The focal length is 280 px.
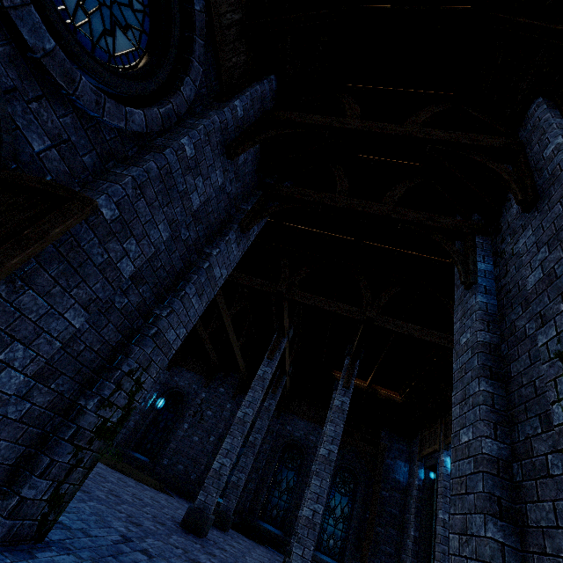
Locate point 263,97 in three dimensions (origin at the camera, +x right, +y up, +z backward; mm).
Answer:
(-342, 3498, -5344)

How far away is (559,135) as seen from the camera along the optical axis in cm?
349

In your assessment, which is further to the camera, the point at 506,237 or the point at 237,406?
the point at 237,406

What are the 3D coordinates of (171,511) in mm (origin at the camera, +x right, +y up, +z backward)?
(-3693, -7757, -9492)

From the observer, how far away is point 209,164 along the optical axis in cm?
437

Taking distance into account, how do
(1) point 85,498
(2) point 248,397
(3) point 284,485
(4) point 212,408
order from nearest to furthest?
(1) point 85,498 < (2) point 248,397 < (3) point 284,485 < (4) point 212,408

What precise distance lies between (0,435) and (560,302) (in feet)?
18.4

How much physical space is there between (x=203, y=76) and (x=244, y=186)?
222 cm

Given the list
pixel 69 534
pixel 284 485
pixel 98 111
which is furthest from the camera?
pixel 284 485

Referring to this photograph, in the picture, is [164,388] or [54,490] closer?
[54,490]

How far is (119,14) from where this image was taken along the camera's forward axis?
10.2 feet

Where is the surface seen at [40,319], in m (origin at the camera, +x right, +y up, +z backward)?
(-2.25, -0.36, -2.62)

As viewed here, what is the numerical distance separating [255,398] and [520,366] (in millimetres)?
8440

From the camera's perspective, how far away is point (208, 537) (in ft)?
27.5

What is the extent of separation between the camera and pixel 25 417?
120 inches

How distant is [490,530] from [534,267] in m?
2.72

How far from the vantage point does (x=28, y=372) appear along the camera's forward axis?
8.71ft

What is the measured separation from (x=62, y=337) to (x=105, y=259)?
0.90m

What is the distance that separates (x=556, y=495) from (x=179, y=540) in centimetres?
753

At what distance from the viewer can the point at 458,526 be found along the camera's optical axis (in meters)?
3.16

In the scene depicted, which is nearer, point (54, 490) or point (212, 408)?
point (54, 490)

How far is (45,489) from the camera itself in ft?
10.4

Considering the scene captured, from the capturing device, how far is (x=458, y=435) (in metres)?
3.75
